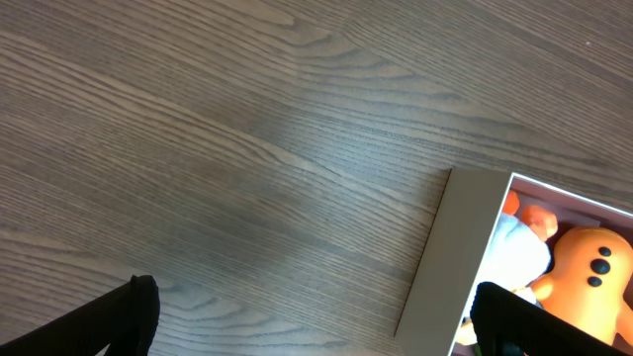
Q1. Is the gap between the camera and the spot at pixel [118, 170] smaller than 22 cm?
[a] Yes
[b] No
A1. b

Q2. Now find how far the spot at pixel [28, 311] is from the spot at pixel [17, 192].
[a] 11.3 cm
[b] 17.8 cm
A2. a

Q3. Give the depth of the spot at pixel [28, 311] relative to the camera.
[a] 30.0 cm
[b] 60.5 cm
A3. a

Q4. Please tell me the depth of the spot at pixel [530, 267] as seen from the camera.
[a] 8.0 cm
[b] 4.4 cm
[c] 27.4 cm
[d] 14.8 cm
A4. c

